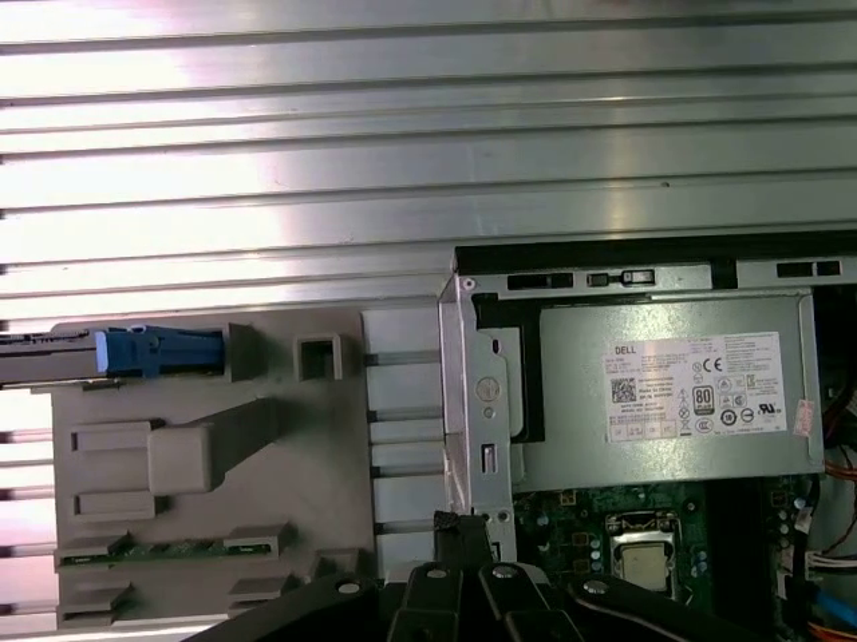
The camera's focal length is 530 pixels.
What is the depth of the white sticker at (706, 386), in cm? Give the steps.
Real size ~ 7.6 cm
Edges: (606, 393), (781, 381)
Size in the image = sqrt((781 - 606)**2 + (393 - 381)**2) = 175 px
Distance = focal length * real size / size in the image = 530 * 7.6 / 175 = 23.0 cm
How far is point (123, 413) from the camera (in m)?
0.36
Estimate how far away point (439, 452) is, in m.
0.37
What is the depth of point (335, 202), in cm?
37.9
